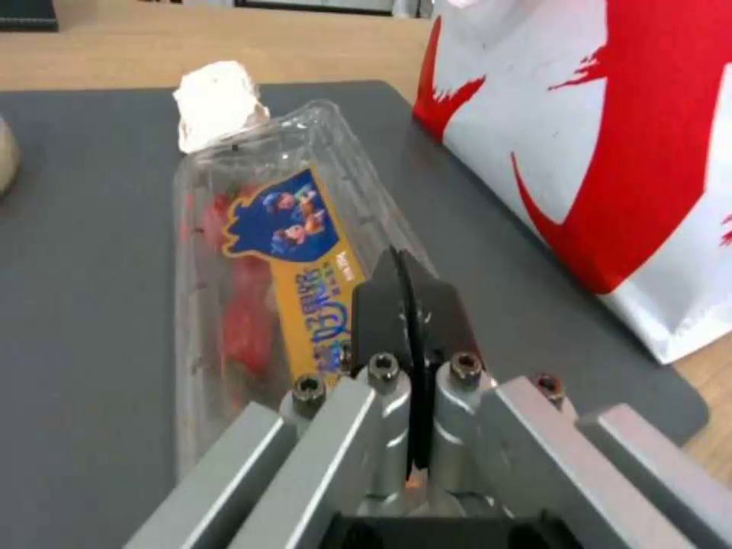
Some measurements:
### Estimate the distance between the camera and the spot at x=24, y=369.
The spot at x=24, y=369 is at a depth of 162 mm.

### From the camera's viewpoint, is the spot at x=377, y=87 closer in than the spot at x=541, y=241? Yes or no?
no

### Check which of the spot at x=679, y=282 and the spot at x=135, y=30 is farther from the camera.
Of the spot at x=679, y=282 and the spot at x=135, y=30, the one sitting further away is the spot at x=135, y=30.

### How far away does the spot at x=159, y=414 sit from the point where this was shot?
Seen from the camera, the spot at x=159, y=414 lies at a depth of 159 mm.

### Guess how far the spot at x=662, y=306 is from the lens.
The z-distance from the camera to the spot at x=662, y=306 is 213 mm.

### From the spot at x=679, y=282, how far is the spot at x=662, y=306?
Taking depth into account, the spot at x=679, y=282 and the spot at x=662, y=306 are 16 mm apart.

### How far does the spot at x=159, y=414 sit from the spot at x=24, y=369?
The distance of the spot at x=24, y=369 from the spot at x=159, y=414 is about 63 mm.

